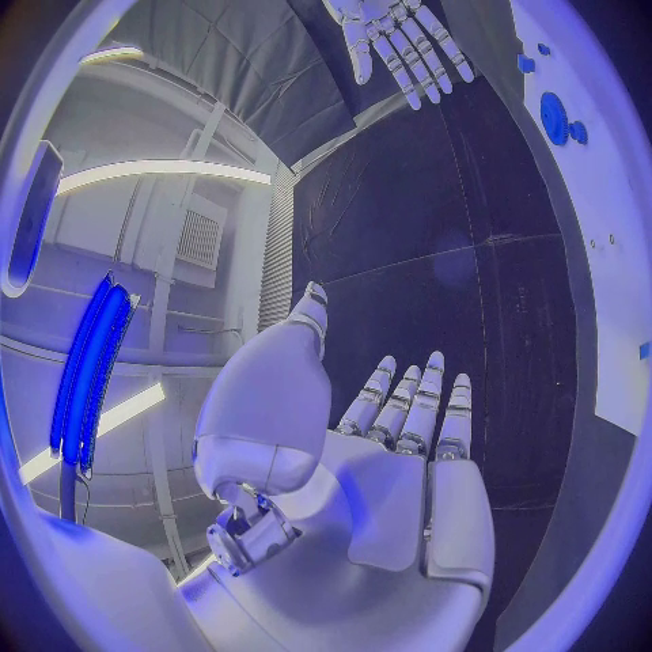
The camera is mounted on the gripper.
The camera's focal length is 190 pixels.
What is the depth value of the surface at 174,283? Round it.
Maybe 58 inches.
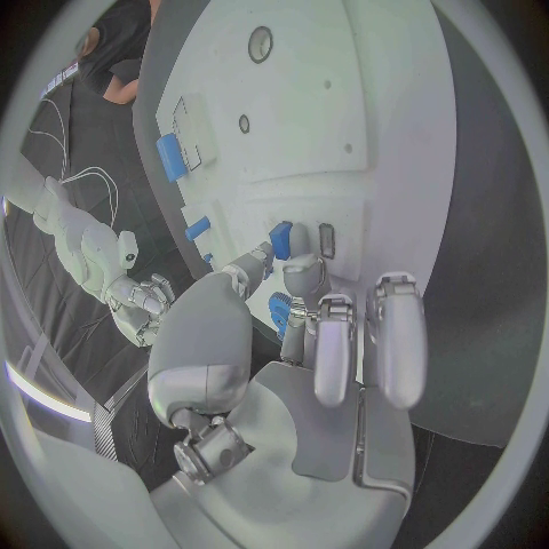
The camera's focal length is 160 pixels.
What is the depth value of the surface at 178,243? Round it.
Maybe 21 inches.
